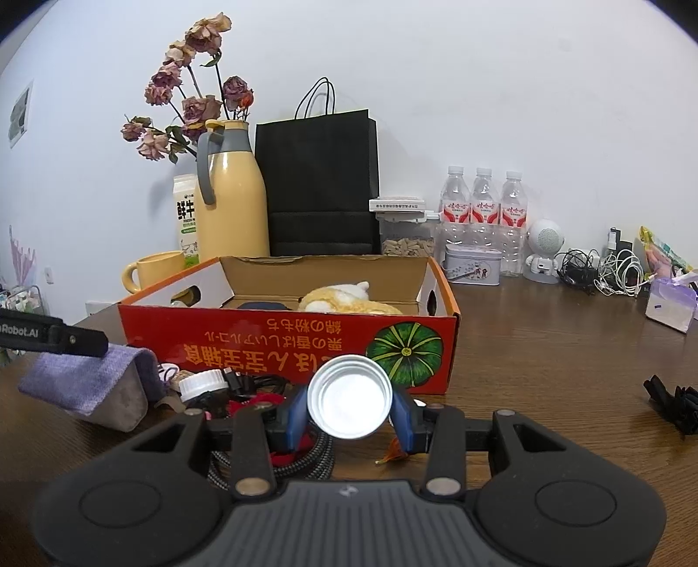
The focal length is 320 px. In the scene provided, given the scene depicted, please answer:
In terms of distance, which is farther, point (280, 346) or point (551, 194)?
point (551, 194)

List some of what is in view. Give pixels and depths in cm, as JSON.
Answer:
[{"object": "small white-capped bottle", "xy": [203, 386], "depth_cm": 22.0}, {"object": "white round cap", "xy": [349, 395], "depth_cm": 14.1}]

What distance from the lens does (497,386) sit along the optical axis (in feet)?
0.861

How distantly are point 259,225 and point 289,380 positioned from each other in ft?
1.223

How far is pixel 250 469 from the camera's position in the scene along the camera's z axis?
0.203 feet

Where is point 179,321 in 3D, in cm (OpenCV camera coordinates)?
(-15.2, 0.6, 26.3)

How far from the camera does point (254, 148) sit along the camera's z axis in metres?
0.604

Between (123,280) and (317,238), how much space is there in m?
0.399

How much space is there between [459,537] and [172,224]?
100.0cm

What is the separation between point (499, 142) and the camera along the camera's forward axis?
57.6 centimetres

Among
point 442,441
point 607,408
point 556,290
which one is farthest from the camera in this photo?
point 556,290

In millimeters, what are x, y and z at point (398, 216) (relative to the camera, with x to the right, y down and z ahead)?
(85, -174, 548)

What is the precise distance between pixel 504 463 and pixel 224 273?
0.488 metres

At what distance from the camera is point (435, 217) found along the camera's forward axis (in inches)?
21.26

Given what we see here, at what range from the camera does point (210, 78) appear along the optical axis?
0.646 metres

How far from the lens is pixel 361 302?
0.910 ft

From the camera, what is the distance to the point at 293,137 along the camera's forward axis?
0.578 meters

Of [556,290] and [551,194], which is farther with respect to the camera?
[551,194]
